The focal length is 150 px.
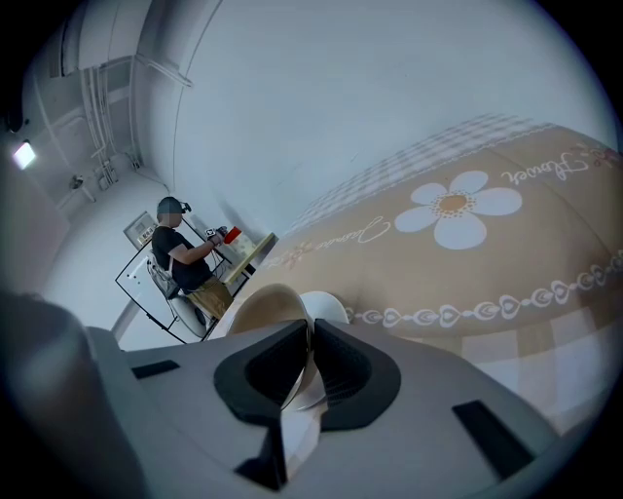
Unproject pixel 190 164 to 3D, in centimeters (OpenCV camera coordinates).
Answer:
(-124.5, -88.7, 115.7)

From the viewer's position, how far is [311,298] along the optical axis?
210 millimetres

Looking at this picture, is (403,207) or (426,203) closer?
(426,203)

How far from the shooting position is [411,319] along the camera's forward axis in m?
0.11

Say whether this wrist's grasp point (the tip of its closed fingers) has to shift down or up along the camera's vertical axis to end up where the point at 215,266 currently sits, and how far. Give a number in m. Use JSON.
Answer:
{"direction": "down", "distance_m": 0.221}

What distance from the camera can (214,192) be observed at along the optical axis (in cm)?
132.6

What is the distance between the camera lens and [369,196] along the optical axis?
35.8cm

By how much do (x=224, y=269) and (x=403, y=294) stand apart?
7.766ft

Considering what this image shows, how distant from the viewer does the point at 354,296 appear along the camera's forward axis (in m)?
0.17

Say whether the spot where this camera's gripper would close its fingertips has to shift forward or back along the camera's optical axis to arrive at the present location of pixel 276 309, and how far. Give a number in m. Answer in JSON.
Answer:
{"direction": "forward", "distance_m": 0.039}

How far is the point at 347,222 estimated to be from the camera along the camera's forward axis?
13.23 inches

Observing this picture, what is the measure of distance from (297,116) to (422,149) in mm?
604

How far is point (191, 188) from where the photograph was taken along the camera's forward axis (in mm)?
1460

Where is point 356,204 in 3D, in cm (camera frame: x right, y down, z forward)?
(13.0, -12.1, 37.8)

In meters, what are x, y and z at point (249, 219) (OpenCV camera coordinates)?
(-0.602, -0.294, 1.411)

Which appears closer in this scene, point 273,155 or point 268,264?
point 268,264

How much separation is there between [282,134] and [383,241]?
0.83 m

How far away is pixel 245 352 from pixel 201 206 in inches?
86.69

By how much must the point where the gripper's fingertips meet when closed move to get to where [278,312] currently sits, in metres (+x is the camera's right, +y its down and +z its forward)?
(-0.025, 0.014, 0.038)

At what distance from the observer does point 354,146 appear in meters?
0.60

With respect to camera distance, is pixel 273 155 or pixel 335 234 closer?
pixel 335 234

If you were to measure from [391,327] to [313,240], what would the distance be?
303 mm

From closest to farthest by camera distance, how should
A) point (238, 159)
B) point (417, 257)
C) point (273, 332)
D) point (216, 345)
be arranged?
point (216, 345)
point (273, 332)
point (417, 257)
point (238, 159)

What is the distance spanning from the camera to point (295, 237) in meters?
0.54

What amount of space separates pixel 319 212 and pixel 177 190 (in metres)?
2.37

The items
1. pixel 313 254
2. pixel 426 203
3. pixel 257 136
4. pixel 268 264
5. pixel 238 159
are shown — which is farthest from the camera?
pixel 238 159

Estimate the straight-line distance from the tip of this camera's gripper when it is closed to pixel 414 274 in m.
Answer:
0.13
